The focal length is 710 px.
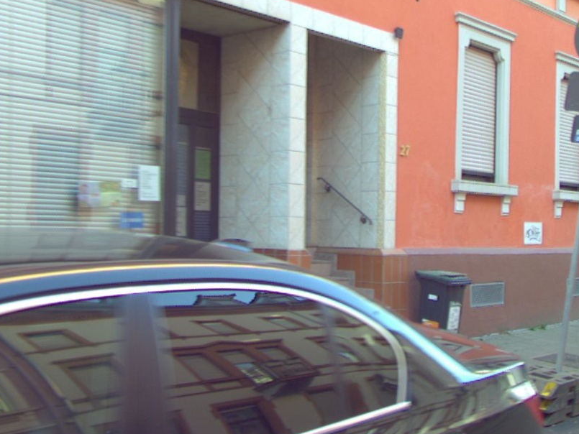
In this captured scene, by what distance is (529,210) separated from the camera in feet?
35.7

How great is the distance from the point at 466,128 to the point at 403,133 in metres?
1.59

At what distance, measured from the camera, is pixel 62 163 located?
5.63 m

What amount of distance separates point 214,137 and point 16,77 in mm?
2816

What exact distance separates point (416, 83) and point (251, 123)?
2.39 meters

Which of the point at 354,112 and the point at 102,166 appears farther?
the point at 354,112

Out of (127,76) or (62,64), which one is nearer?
(62,64)

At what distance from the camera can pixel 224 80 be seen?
25.9 feet

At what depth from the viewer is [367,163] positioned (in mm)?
8595

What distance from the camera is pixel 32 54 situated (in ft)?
18.1

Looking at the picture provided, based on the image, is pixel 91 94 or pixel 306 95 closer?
pixel 91 94

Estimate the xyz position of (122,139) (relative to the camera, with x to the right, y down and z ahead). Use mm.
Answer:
(-1449, -647, 6090)

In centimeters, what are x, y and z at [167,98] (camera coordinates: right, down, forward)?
(-109, -101, 629)

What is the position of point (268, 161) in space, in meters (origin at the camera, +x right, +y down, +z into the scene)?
(-0.24, -0.56, 7.49)

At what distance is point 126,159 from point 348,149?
3.44 metres

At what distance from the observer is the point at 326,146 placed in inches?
356

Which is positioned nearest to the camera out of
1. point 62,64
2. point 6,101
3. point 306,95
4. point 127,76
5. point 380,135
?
point 6,101

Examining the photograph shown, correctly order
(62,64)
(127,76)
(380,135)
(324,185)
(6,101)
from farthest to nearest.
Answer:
(324,185) → (380,135) → (127,76) → (62,64) → (6,101)

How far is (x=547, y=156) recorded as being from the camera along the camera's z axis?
36.9 ft

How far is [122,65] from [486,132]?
588cm

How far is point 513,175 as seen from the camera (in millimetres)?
10525

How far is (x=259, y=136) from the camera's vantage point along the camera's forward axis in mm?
7591

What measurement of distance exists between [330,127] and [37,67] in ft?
14.1
